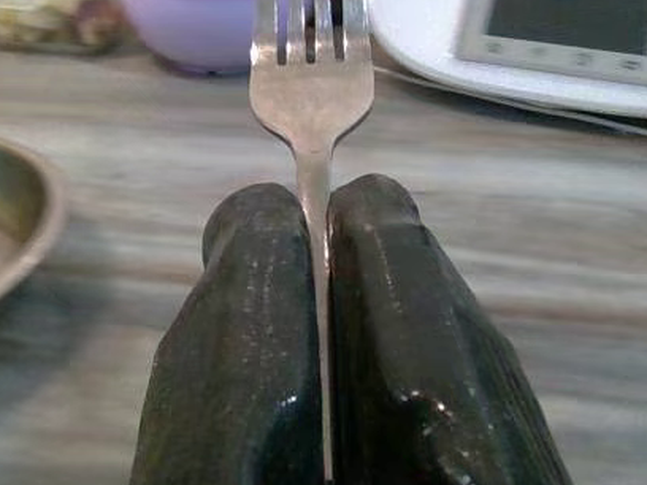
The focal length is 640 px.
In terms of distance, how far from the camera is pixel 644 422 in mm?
189

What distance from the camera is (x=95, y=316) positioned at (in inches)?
8.07

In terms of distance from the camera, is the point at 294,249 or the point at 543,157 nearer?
the point at 294,249

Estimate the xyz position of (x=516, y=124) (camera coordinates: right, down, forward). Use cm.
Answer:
(10.8, -6.7, 36.6)

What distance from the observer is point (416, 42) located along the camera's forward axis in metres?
0.38

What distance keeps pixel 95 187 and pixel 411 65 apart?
8.06 inches

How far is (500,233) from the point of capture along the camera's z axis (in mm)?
268

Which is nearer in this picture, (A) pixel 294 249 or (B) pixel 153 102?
(A) pixel 294 249

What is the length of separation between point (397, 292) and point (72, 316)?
16.3 centimetres

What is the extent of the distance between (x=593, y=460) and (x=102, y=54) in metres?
0.39

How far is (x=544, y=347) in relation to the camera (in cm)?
21.2

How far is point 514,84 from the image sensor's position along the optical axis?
36.3 cm

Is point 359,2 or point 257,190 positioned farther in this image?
point 359,2

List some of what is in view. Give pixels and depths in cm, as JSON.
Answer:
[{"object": "fork", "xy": [311, 56], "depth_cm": 12.6}]

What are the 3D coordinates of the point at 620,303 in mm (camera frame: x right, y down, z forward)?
(103, 21, 235)

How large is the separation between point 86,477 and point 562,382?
0.14 meters

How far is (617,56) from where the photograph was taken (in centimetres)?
35.1

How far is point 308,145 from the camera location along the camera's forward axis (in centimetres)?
11.3
